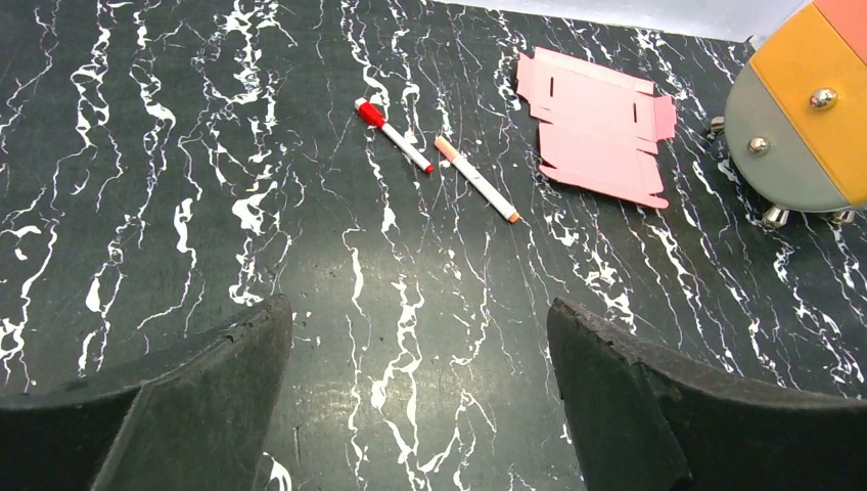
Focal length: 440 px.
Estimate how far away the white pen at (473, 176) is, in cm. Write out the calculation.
True size ≈ 12.3 cm
Endpoints: (435, 138), (516, 219)
Size in the image = √((516 - 435)² + (219 - 138)²) = 115 px
Distance from the camera = focal length × true size / size in the image = 440 × 12.3 / 115 = 47.1 cm
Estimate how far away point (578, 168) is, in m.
0.518
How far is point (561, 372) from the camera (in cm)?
13.4
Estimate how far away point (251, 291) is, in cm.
35.9
